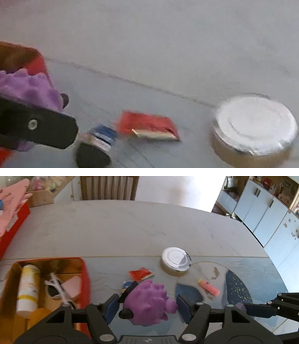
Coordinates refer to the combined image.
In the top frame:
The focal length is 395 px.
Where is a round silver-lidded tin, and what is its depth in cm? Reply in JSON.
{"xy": [254, 130], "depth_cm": 33.3}
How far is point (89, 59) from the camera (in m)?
0.472
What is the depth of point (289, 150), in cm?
33.3
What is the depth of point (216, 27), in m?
0.501
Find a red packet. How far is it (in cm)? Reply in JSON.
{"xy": [150, 128], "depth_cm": 35.6}
